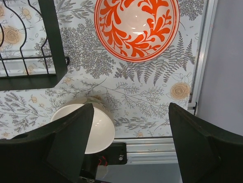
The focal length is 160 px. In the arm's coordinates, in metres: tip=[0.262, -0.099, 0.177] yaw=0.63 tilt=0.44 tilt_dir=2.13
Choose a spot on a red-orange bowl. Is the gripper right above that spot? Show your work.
Red-orange bowl: pixel (136, 21)
Going straight down, the gripper lands at: (128, 57)
Error right in the image ≈ 0.012 m
Error up in the image ≈ 0.063 m
Image right, in the arm's axes = (cos(yaw), sin(yaw)) = (cos(0.63), sin(0.63)) = (0.808, 0.589)
Image up, in the arm's axes = (-sin(yaw), cos(yaw)) = (-0.589, 0.808)
Move = error right * image right + error up * image up = 0.012 * (0.808, 0.589) + 0.063 * (-0.589, 0.808) = (-0.027, 0.058) m
New position = tip + move = (0.262, -0.099) + (-0.027, 0.058) = (0.235, -0.041) m
Length of the move = sqrt((-0.027)^2 + 0.058^2) = 0.064 m
Lined up (within 0.02 m)? 0.064 >= 0.02, so no
